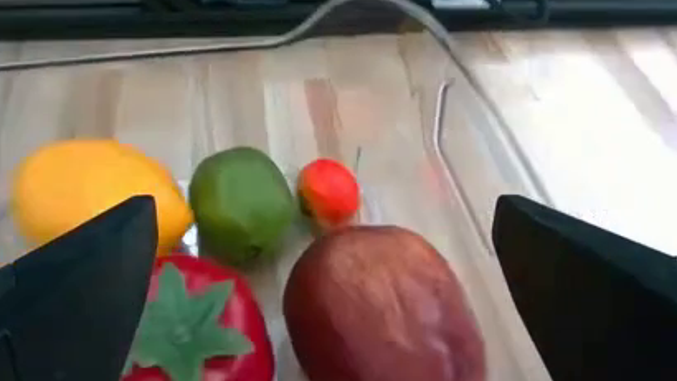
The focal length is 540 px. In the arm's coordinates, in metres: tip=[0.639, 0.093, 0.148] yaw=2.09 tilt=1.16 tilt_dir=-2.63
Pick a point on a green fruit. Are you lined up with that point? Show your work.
Green fruit: at (241, 203)
Going straight down, the gripper lands: below the image
Offset right in the image ≈ -0.029 m
Offset up in the image ≈ 0.075 m
Image right, in the arm's axes = (cos(yaw), sin(yaw)) = (cos(2.09), sin(2.09)) = (-0.496, 0.868)
Image up, in the arm's axes = (-sin(yaw), cos(yaw)) = (-0.868, -0.496)
Move = offset right * image right + offset up * image up = -0.029 * (-0.496, 0.868) + 0.075 * (-0.868, -0.496) = (-0.051, -0.062) m
Target = tip + move = (0.639, 0.093) + (-0.051, -0.062) = (0.588, 0.031) m
Distance to move = sqrt((-0.051)^2 + (-0.062)^2) = 0.080 m
Lined up (within 0.02 m)? 0.080 >= 0.02, so no
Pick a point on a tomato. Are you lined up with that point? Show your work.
Tomato: at (195, 342)
Going straight down, the gripper lands: below the image
Offset right in the image ≈ -0.038 m
Offset up in the image ≈ 0.007 m
Image right, in the arm's axes = (cos(yaw), sin(yaw)) = (cos(2.09), sin(2.09)) = (-0.496, 0.868)
Image up, in the arm's axes = (-sin(yaw), cos(yaw)) = (-0.868, -0.496)
Move = offset right * image right + offset up * image up = -0.038 * (-0.496, 0.868) + 0.007 * (-0.868, -0.496) = (0.013, -0.036) m
Target = tip + move = (0.639, 0.093) + (0.013, -0.036) = (0.652, 0.057) m
Distance to move = sqrt(0.013^2 + (-0.036)^2) = 0.038 m
Lined up (within 0.02 m)? 0.038 >= 0.02, so no
